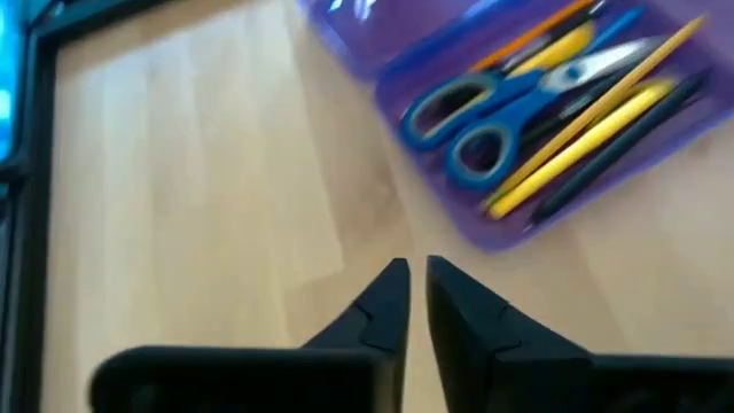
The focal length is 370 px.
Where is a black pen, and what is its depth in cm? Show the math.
Pixel: (663, 110)
Endpoints: (532, 222), (709, 72)
Span in the image = sqrt((709 - 532)^2 + (222 - 72)^2) = 232 px
Physical span ≈ 15.0 cm
Distance from the camera = focal length * physical span / span in the image = 370 * 15.0 / 232 = 23.9 cm
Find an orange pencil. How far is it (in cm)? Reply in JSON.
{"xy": [536, 32], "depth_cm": 25.9}
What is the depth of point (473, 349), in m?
0.06
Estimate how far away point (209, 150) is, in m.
0.30
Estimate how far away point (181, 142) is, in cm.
30.8
